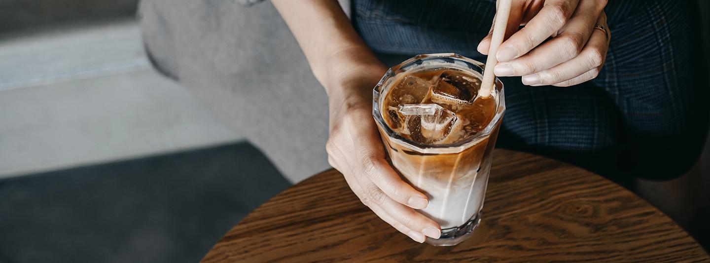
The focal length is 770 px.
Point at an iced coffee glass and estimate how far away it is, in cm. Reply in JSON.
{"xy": [441, 135], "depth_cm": 50.9}
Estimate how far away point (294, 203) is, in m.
0.62
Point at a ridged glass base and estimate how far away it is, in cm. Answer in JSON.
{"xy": [456, 233], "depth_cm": 59.0}
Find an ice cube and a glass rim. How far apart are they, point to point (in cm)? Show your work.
Ice cube: pixel (427, 122), depth ≈ 51.3 cm
Glass rim: pixel (436, 146), depth ≈ 49.3 cm
Offset in the image plane ≈ 1.7 cm
Depth offset = 51.3 − 49.3 = 2.0 cm
Distance = √(offset in the image plane² + depth offset²) = √(1.7² + 2.0²) = 2.6 cm
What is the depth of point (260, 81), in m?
0.86
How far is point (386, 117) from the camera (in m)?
0.52
